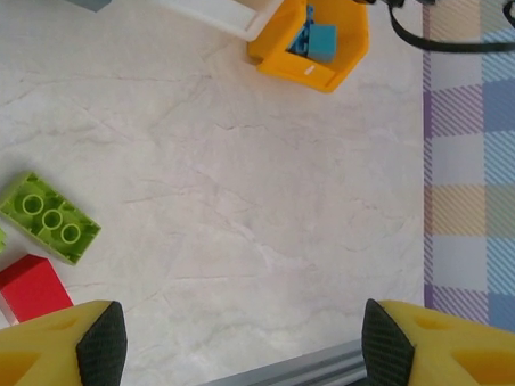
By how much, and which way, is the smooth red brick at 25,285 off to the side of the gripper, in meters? About 0.130 m to the left, I think.
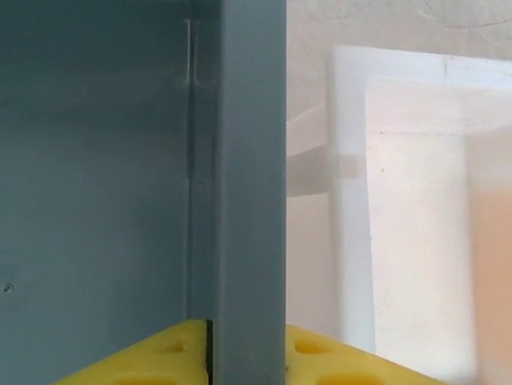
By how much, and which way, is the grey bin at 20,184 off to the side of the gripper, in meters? About 0.080 m to the left, I think.
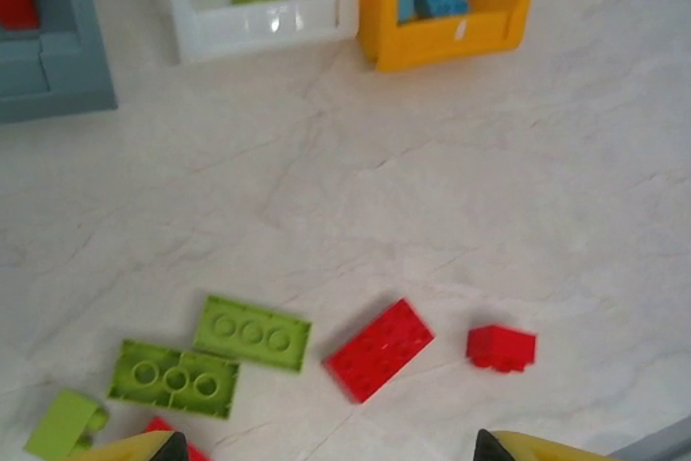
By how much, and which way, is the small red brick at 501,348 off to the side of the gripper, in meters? About 0.105 m to the right, I think.
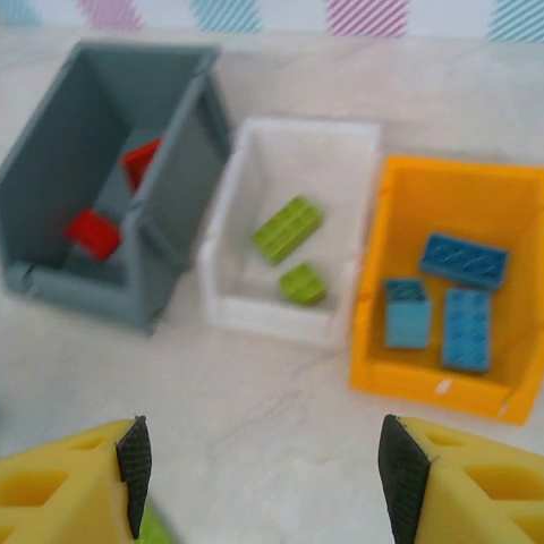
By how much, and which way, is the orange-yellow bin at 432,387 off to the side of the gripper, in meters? About 0.120 m to the right, I think.
